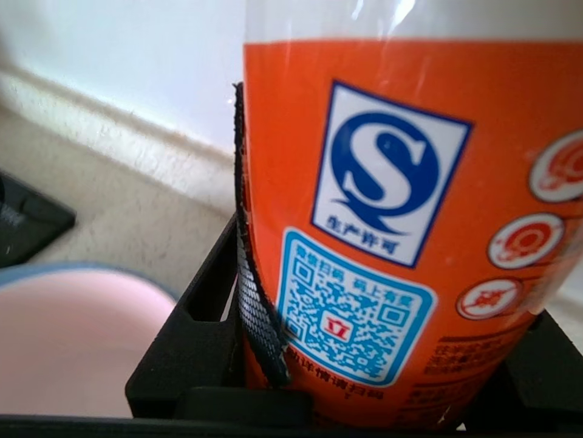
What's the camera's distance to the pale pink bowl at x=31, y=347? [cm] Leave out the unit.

21.9

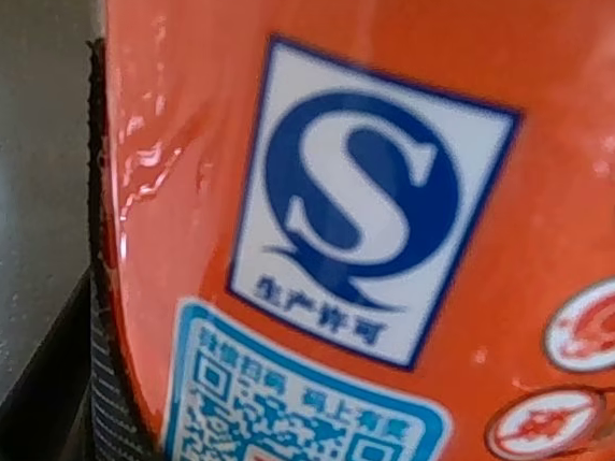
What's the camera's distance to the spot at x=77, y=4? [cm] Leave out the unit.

42.6

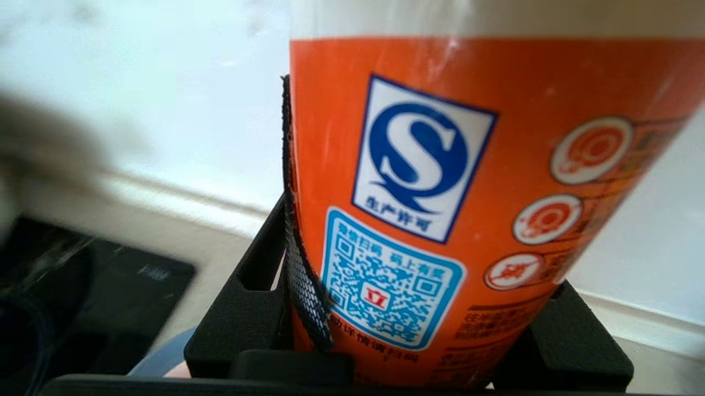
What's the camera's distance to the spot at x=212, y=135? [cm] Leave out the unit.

39.0

